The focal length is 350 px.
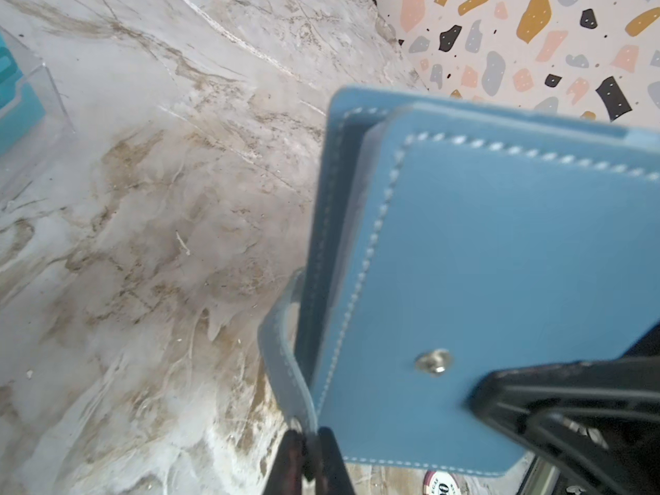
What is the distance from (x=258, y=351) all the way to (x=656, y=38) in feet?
1.969

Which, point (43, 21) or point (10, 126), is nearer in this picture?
point (10, 126)

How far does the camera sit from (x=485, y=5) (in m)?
0.582

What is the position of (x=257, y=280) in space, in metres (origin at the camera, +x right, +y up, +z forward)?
(-0.057, -0.024, 0.268)

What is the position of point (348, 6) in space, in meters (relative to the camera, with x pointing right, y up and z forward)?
(0.027, 0.353, 0.561)

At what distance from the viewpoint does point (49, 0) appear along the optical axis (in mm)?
263

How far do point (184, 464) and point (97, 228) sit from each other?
0.475 feet

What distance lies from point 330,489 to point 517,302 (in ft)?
0.174

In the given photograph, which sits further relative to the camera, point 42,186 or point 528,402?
point 42,186

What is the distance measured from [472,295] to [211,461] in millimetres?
193

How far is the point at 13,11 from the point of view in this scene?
24.4cm

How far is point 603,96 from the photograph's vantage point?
520 mm

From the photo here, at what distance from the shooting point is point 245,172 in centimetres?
30.4

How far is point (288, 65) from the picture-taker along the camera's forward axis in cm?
40.5

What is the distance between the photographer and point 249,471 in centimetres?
20.9

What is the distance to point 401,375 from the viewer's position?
3.45 inches

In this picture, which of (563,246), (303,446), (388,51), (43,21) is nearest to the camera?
(563,246)

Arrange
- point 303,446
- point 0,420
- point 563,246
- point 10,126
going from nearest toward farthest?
point 563,246 < point 303,446 < point 0,420 < point 10,126

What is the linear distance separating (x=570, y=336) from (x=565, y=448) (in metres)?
0.037

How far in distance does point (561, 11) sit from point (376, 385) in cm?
63.8

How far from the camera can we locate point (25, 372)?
0.555 feet

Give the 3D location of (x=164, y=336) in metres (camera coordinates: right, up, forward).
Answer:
(-0.105, -0.052, 0.213)

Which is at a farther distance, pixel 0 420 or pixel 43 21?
pixel 43 21
